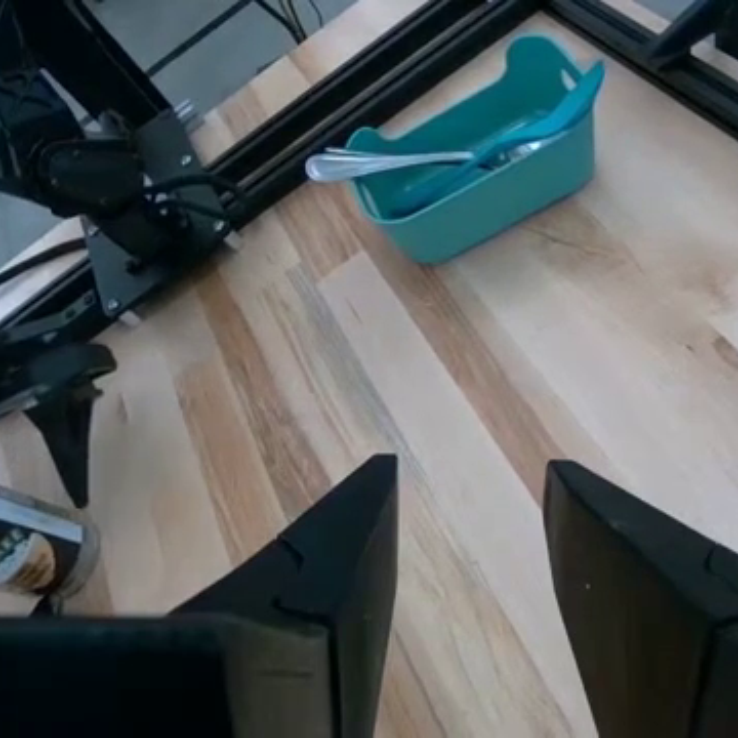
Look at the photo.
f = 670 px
**To get the tool pointing straight at the teal spoon, which way do I go and by how much in mm?**
36mm right, 36mm up.

**How far in the gripper's pointing direction does the teal bin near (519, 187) lie beyond the fingertips in mm?**
About 327mm.

**The teal spoon: still ahead of the fingertips after they advance 680mm in the direction they face? Reply YES or NO.**
NO.

**How far do I need to slide sideways to line up with the teal bin in mm?**
54mm right.

